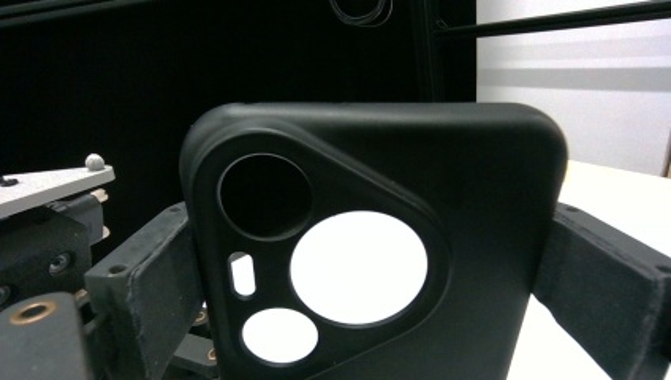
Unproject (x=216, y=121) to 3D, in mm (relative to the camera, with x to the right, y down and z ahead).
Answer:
(-24, -14, 69)

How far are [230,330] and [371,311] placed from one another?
0.035 meters

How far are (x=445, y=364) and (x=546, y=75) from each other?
1.572m

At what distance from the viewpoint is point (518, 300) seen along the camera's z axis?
8.4 cm

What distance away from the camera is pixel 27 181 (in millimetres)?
118

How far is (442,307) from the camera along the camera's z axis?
0.082 m

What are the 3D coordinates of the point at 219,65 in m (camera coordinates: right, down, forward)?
(-0.367, -0.394, 1.089)

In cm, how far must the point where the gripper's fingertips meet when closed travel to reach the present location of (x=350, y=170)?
4.3

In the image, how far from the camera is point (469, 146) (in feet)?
0.235

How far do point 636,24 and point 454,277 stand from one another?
57.08 inches

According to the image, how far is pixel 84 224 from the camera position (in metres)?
0.131

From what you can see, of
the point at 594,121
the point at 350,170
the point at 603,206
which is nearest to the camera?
the point at 350,170

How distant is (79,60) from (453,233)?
3.582ft

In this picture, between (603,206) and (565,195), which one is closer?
(603,206)

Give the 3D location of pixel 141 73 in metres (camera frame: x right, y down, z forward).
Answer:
(-0.541, -0.326, 0.958)

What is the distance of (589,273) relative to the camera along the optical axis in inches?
2.71

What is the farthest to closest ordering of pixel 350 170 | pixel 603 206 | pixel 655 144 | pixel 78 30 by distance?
pixel 655 144
pixel 78 30
pixel 603 206
pixel 350 170

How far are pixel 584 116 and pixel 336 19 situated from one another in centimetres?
100.8

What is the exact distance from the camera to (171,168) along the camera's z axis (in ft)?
3.563

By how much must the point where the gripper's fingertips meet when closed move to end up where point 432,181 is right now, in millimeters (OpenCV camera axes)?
(12, -8, -40)

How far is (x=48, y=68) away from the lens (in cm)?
83.6

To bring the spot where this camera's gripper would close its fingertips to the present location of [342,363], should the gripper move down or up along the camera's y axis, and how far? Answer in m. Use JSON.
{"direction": "down", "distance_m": 0.037}

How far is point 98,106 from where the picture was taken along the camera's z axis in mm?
921

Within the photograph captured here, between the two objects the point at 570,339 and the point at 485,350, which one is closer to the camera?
the point at 485,350

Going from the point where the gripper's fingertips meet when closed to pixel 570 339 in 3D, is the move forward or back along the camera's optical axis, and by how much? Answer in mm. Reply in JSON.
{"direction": "forward", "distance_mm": 125}

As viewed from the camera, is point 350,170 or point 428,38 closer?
point 350,170

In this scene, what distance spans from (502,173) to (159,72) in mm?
1114
